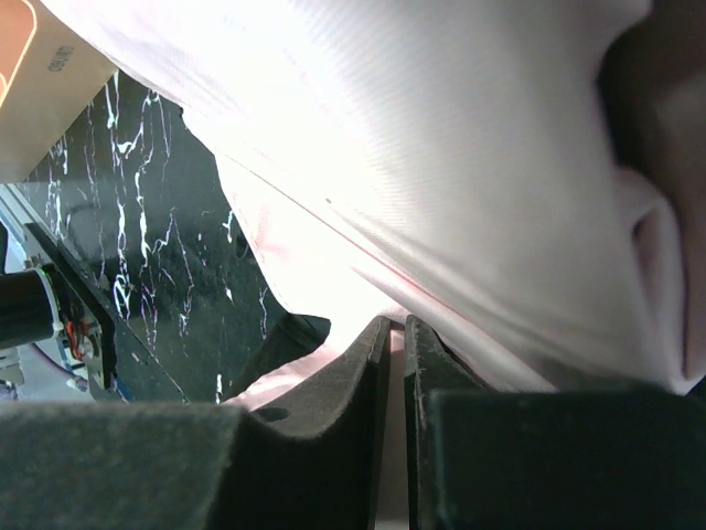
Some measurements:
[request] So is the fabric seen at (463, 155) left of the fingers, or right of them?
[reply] Right
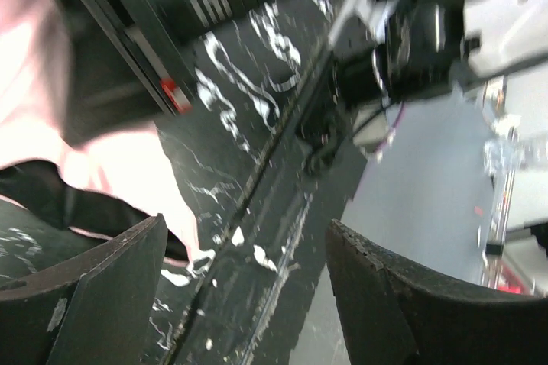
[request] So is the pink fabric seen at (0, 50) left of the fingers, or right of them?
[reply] Left
